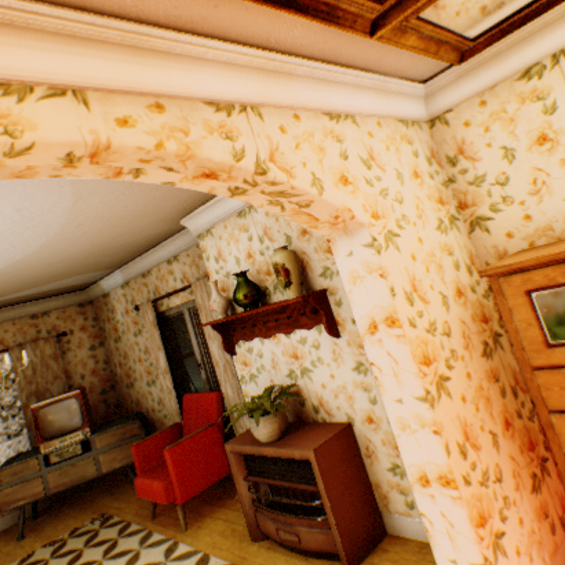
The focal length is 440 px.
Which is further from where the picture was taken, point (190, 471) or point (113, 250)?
point (113, 250)

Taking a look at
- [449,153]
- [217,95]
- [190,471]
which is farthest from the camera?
[190,471]

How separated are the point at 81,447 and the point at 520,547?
224 inches

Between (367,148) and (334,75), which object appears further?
(367,148)

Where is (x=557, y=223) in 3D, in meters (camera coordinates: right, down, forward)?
(1.70, -0.38, 2.76)

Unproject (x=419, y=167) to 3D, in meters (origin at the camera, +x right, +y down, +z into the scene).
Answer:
(0.92, -0.78, 2.91)

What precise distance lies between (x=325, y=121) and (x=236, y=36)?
0.72 m

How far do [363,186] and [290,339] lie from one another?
2086 mm

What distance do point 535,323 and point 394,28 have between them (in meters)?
1.65

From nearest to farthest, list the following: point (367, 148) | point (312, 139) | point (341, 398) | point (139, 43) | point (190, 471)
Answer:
point (139, 43) < point (312, 139) < point (367, 148) < point (341, 398) < point (190, 471)

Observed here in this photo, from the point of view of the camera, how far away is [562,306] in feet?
7.36

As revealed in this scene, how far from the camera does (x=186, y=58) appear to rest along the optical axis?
166cm

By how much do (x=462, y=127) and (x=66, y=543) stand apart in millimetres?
6201

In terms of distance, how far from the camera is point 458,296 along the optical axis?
2830 millimetres

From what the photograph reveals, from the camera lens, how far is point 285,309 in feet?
13.5

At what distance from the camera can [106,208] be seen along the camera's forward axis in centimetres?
363

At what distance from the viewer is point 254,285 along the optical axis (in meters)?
4.13

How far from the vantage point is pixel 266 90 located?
199cm

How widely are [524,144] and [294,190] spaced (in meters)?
1.69

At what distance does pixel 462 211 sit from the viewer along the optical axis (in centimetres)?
314

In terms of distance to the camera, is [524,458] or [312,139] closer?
[312,139]

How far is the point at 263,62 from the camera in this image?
6.32 ft

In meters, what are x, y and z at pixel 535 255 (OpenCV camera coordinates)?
(1.30, -0.15, 2.31)
